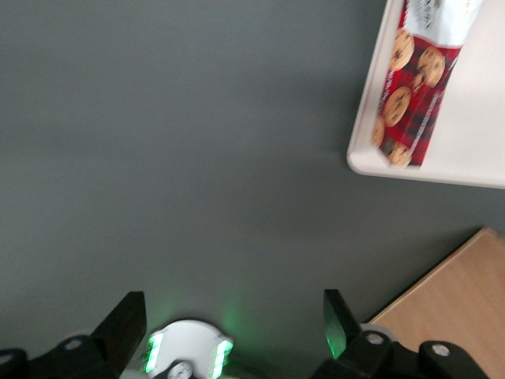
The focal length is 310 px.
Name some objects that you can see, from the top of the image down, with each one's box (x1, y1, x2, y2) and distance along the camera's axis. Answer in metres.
white tray: [347, 0, 505, 188], 0.445 m
red cookie package: [372, 0, 483, 167], 0.328 m
brown wooden box: [371, 228, 505, 379], 0.477 m

